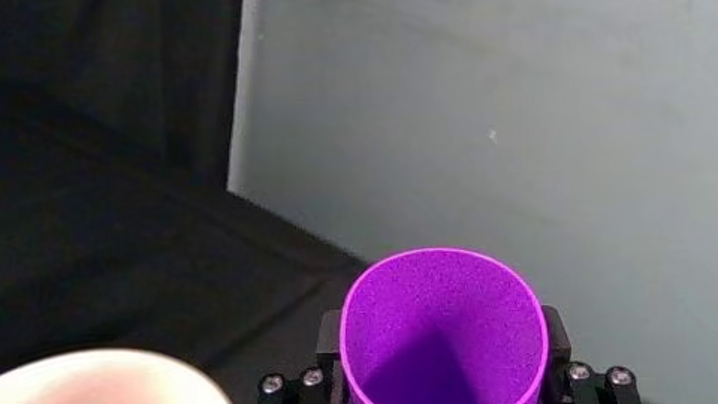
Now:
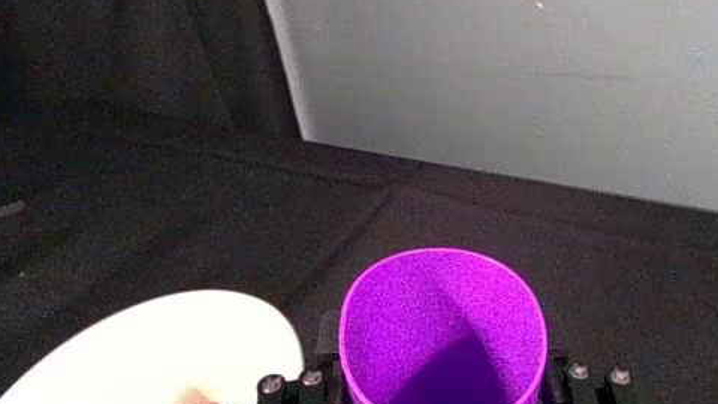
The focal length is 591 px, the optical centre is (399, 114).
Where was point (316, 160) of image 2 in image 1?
[254, 224]
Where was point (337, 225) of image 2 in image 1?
[264, 300]
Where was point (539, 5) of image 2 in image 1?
[491, 134]
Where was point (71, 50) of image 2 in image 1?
[31, 30]
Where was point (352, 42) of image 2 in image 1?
[308, 107]
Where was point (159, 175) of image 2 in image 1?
[93, 193]
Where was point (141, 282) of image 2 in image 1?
[54, 306]
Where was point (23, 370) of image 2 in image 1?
out of view
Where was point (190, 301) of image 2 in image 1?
[132, 360]
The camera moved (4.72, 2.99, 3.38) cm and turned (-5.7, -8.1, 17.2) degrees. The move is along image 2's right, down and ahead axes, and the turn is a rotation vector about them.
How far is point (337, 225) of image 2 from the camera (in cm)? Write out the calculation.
In image 1: (264, 300)
Lens distortion: small
Corrected for the turn = (264, 300) rotated by (5.7, 8.1, -17.2) degrees = (400, 253)
Disparity in x = 400 − 337 = 63 px
Pixels from centre = 400 − 399 = 1 px
Depth = (focal length × move right − pixels from centre × move ahead) ÷ disparity = (591 × 4.72 − 1 × 3.38) ÷ 63 = (2789.52 − 3.38) ÷ 63 = 2786.14 ÷ 63 = 44.2 cm
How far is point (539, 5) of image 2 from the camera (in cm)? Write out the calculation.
In image 1: (491, 134)
Lens distortion: small
Corrected for the turn = (491, 134) rotated by (5.7, 8.1, -17.2) degrees = (571, 34)
Disparity in x = 571 − 539 = 32 px
Pixels from centre = 571 − 399 = 172 px
Depth = (focal length × move right − pixels from centre × move ahead) ÷ disparity = (591 × 4.72 − 172 × 3.38) ÷ 32 = (2789.52 − 581.36) ÷ 32 = 2208.16 ÷ 32 = 69.0 cm
